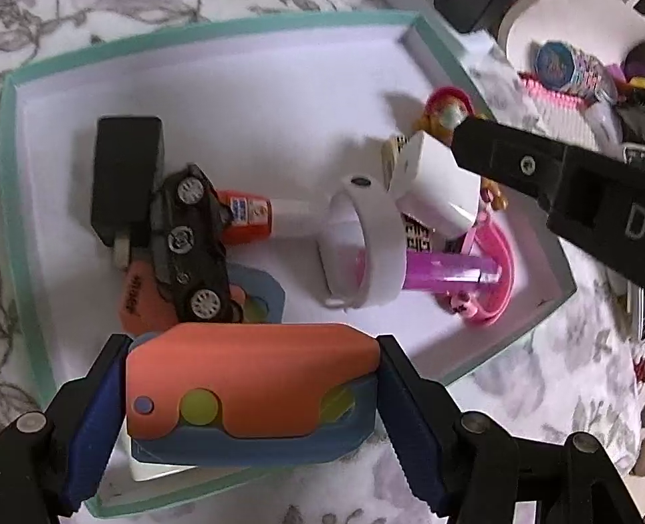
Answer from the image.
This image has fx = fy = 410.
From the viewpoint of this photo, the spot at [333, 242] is 20.5 centimeters away.
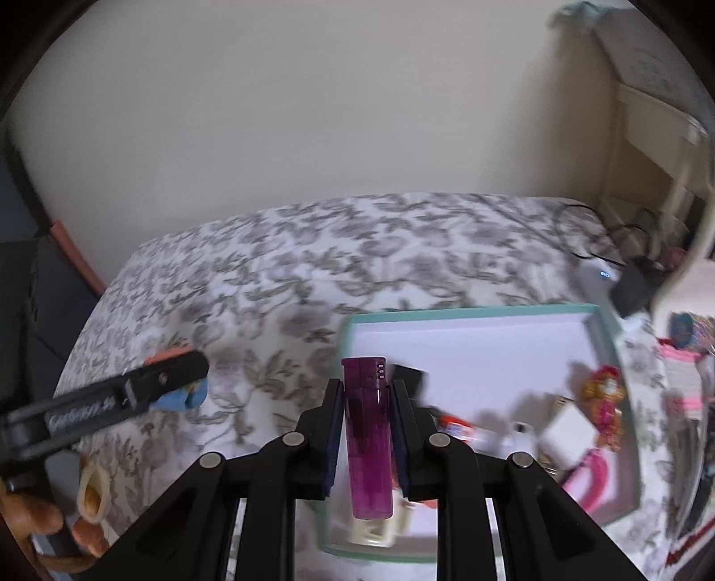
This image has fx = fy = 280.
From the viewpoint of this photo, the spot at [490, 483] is 6.0 centimeters away.
